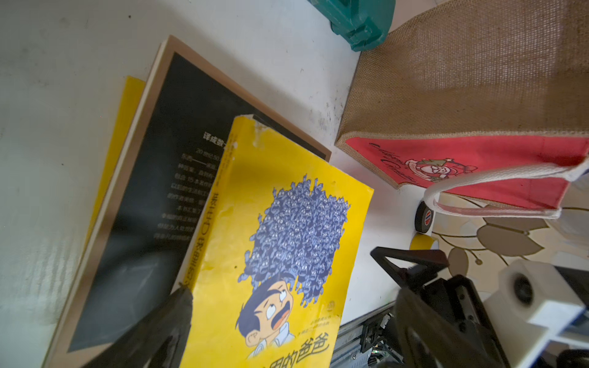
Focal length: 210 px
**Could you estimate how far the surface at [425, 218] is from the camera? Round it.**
23 in

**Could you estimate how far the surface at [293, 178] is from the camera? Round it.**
5 in

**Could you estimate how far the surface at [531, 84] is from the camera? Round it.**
8 in

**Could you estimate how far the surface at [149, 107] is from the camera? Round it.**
4 in

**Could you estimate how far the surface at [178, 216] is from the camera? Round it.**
5 in

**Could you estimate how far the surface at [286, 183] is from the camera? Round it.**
5 in

